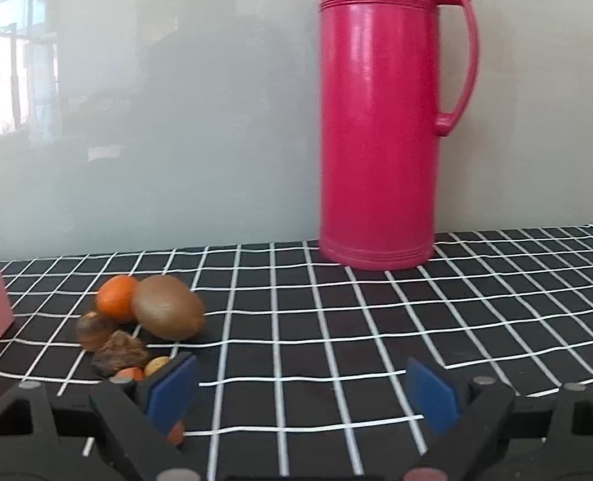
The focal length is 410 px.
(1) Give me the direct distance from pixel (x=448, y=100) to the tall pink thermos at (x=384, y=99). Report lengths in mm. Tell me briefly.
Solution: Estimated: 167 mm.
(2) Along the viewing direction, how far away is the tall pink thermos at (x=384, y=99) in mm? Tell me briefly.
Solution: Somewhere near 385 mm.
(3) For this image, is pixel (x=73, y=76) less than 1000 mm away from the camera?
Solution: yes
